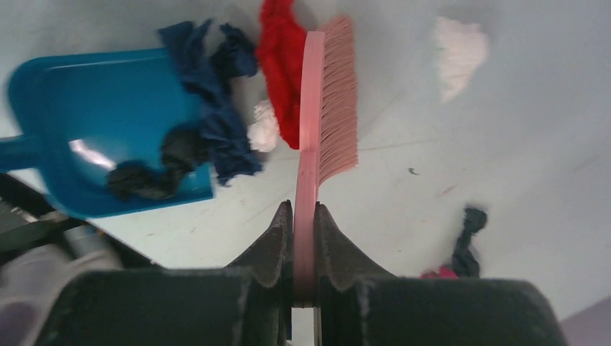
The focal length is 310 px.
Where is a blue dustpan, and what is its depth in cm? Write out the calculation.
Pixel: (98, 104)
Edge pixels: (96, 53), (108, 215)
Size in the image = √((108 − 96)² + (215 − 53)²) = 162 px
Real size ≈ 12.2 cm
Depth = focal length × real size / size in the image = 310 × 12.2 / 162 = 23.3 cm
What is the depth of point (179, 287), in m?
0.034
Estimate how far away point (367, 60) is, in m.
0.238
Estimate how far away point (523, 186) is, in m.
0.312
